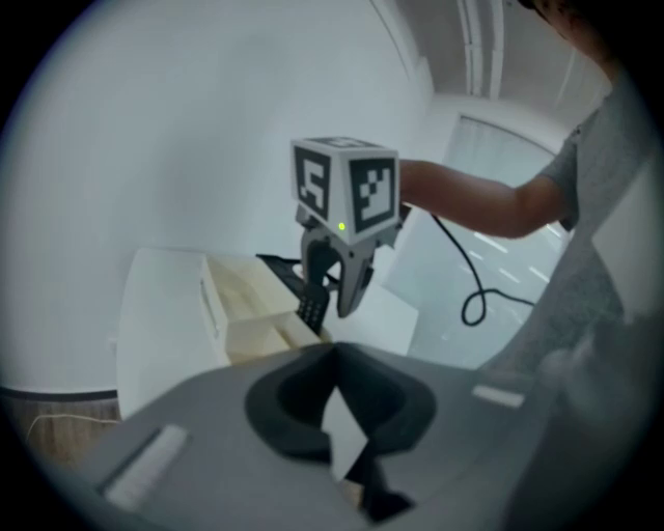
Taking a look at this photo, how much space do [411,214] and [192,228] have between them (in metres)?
1.198

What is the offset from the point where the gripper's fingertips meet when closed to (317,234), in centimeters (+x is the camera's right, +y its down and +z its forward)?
(-2.7, -9.1, 7.9)

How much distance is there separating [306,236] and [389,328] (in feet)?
1.631

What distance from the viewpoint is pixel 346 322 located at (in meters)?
0.455

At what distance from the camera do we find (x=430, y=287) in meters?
0.955

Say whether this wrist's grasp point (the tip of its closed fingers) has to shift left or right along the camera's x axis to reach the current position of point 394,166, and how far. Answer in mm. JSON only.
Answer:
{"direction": "right", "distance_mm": 41}

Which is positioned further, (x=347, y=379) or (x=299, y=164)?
(x=299, y=164)

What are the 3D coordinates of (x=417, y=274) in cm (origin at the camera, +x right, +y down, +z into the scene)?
(57.8, 6.2, 99.7)

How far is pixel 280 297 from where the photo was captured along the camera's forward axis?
269mm

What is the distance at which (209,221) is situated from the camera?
388mm

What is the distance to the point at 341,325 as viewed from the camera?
0.431 meters

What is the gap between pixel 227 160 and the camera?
0.342 metres

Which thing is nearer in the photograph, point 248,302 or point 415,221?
point 248,302

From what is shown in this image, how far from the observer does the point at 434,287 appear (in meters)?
0.940

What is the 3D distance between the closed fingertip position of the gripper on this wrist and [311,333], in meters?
0.093

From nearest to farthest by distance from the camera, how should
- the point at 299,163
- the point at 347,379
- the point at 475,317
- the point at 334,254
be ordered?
1. the point at 347,379
2. the point at 299,163
3. the point at 334,254
4. the point at 475,317

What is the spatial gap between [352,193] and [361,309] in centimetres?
54.9

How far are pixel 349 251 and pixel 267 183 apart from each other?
1.528 ft

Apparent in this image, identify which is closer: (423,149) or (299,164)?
(299,164)

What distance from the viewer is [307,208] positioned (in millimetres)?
140

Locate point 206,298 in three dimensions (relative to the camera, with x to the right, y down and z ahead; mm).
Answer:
(-195, 51, 201)

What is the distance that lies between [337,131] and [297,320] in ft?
2.357

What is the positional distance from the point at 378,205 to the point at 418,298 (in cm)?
107.1

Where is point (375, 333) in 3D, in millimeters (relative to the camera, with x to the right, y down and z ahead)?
(132, 217, 465)

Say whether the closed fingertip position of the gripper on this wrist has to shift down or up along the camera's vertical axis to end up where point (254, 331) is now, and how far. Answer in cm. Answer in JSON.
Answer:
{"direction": "down", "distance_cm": 2.9}

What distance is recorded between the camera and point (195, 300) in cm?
24.9

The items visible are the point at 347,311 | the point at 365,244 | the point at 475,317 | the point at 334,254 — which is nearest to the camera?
the point at 365,244
